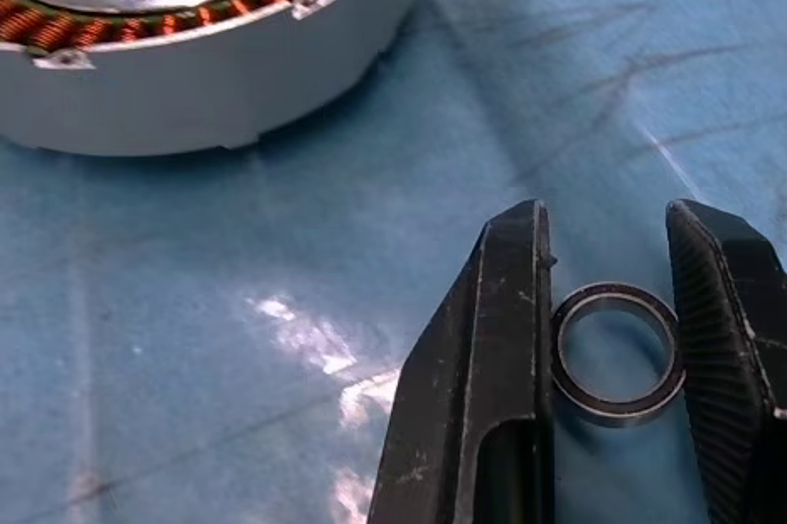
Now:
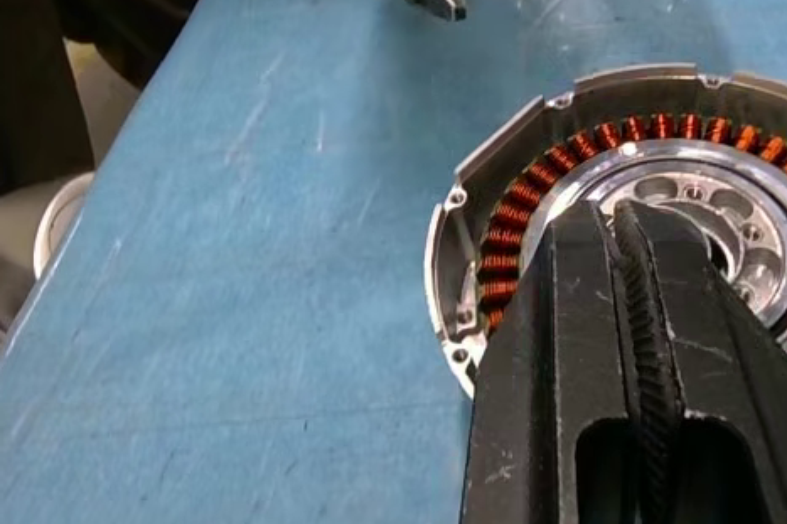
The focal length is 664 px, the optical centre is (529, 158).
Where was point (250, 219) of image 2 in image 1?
out of view
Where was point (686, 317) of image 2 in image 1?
on the gripper
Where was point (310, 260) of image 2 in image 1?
out of view
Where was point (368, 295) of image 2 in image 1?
out of view
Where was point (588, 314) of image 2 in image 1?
on the gripper
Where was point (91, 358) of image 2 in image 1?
out of view
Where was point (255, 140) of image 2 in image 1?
out of view
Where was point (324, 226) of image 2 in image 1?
out of view
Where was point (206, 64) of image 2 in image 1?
out of view
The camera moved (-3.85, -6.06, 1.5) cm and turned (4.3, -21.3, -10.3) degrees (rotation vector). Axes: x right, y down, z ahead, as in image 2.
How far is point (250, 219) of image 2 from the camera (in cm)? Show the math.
Match in image 1: out of view, so can't triangulate
Depth by eye ≈ 18.3 cm
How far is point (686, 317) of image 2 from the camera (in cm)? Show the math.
Match in image 1: it moves with the camera, so can't triangulate
Depth by eye ≈ 6.7 cm
